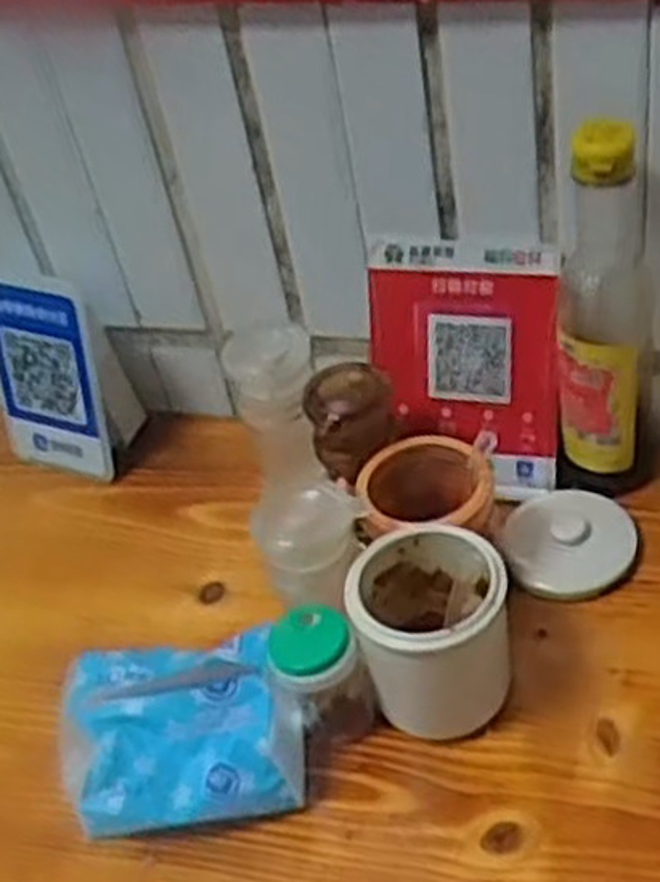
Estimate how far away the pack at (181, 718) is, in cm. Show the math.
Edges: (59, 752), (303, 715)
Physical size: about 13.7 cm
Size in the image = sqrt((303 - 59)^2 + (752 - 715)^2) = 247 px
Focal length: about 1200 px
Depth = focal length * physical size / size in the image = 1200 * 13.7 / 247 = 66.6 cm
